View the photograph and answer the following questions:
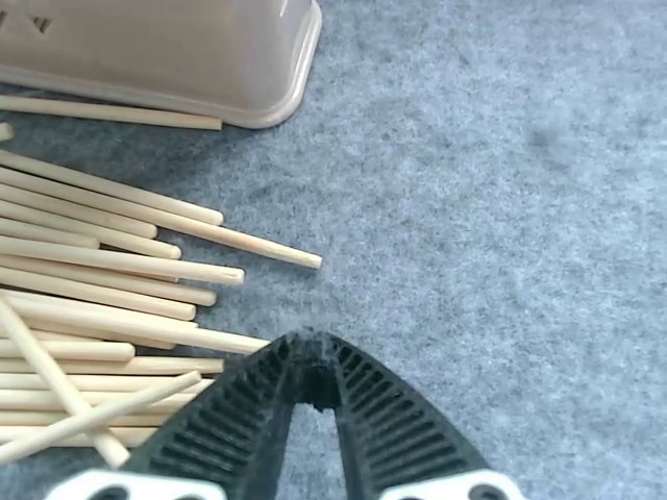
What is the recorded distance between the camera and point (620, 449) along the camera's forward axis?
0.150 metres

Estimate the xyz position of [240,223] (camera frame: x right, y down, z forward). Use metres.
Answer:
(-0.039, -0.010, 0.172)

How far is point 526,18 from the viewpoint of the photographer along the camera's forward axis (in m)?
0.211

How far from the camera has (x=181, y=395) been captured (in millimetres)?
143

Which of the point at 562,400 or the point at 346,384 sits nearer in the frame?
the point at 346,384

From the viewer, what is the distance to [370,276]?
16.7cm

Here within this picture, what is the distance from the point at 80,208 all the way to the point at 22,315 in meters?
0.041

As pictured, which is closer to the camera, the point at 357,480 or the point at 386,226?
the point at 357,480

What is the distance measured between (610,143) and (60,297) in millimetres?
212

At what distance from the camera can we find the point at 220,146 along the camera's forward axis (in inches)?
7.21

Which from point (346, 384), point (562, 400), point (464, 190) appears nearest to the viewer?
point (346, 384)

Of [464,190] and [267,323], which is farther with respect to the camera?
[464,190]

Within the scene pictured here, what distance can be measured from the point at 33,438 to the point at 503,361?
5.72 inches

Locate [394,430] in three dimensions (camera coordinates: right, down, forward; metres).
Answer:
(0.009, 0.034, 0.090)

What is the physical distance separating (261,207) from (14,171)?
9.0 centimetres

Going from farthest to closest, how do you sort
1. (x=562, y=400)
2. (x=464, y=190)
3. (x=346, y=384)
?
(x=464, y=190) → (x=562, y=400) → (x=346, y=384)

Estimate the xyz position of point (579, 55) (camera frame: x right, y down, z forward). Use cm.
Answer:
(10.2, -8.5, 20.5)

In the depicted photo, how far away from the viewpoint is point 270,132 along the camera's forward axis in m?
0.186

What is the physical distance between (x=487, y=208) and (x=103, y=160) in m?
0.146

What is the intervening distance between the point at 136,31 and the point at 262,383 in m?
0.121

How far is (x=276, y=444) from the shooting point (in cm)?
9.2

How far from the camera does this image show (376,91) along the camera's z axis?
0.639ft

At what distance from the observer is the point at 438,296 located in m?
0.165
